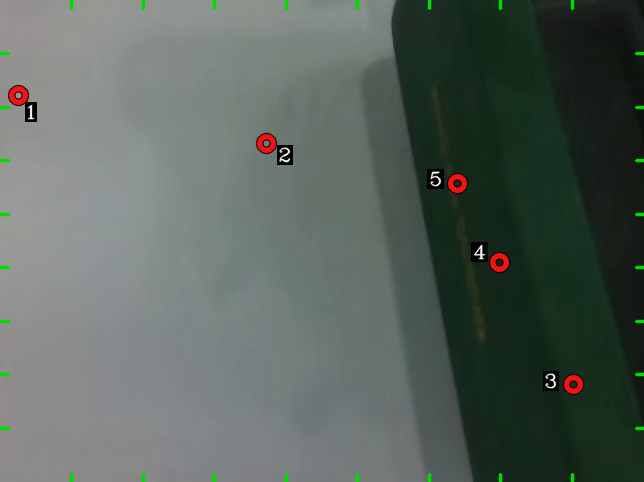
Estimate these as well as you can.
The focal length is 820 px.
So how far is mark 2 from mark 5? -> 3.3in
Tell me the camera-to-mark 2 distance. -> 10.9in
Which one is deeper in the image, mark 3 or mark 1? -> mark 1
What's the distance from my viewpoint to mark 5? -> 8.4in
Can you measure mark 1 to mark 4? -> 7.6in
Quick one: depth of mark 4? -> 7.4in
